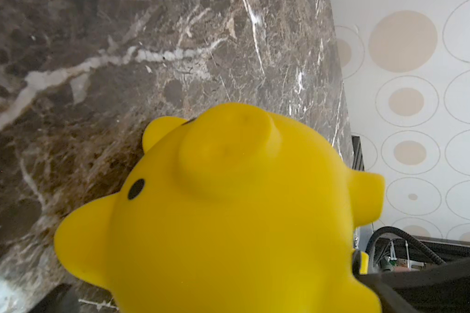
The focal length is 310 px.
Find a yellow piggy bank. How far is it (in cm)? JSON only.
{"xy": [217, 246], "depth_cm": 8.3}
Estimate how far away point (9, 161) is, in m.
0.108
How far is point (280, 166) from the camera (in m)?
0.095
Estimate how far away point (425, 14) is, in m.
0.513
